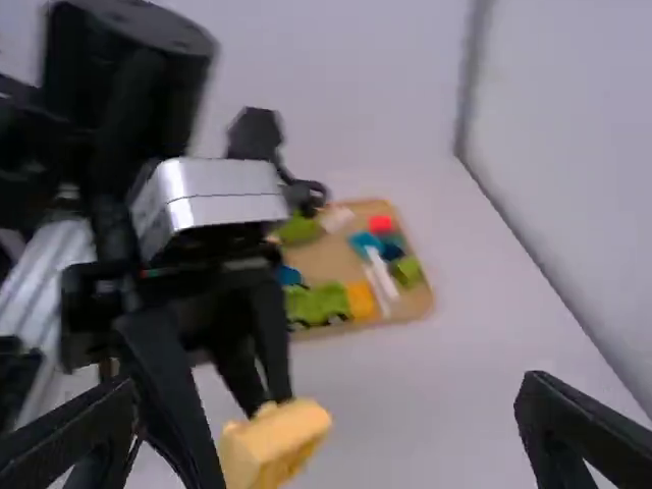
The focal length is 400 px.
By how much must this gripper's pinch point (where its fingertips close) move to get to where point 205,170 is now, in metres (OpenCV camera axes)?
(-0.039, -0.059, 0.030)

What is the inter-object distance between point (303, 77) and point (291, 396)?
0.642 meters

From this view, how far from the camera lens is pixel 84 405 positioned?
0.076m

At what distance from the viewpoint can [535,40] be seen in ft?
1.810

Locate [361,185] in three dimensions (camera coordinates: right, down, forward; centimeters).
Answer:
(6.5, -12.3, 77.5)

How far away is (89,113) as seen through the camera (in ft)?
0.598

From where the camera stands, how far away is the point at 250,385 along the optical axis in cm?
19.7

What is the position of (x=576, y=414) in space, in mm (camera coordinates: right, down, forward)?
(45, 30, 72)

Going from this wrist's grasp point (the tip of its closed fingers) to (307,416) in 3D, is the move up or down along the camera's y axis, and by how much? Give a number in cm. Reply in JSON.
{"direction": "down", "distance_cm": 2.5}

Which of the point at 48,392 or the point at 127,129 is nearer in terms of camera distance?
the point at 127,129

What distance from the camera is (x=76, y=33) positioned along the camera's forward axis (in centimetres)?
16.4

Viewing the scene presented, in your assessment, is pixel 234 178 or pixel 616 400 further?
pixel 616 400

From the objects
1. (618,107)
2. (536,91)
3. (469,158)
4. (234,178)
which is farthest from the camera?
(469,158)

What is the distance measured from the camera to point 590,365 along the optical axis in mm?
467

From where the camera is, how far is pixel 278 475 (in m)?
0.138

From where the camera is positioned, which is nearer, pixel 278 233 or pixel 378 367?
pixel 378 367

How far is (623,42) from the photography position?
0.413 m

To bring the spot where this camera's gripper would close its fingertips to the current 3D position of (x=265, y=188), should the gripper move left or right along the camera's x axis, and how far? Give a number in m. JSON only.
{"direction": "left", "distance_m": 0.022}

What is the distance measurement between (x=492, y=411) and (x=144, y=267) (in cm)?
41.2

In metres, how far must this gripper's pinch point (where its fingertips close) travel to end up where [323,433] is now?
0.055

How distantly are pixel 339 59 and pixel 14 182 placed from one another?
0.606 metres

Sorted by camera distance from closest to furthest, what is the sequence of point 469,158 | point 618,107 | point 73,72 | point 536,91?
1. point 73,72
2. point 618,107
3. point 536,91
4. point 469,158

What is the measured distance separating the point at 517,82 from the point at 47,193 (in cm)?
63.9

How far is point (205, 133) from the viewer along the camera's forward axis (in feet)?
2.422

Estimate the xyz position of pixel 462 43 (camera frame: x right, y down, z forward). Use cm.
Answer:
(23.6, -36.1, 69.5)

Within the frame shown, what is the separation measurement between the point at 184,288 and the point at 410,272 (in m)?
0.427
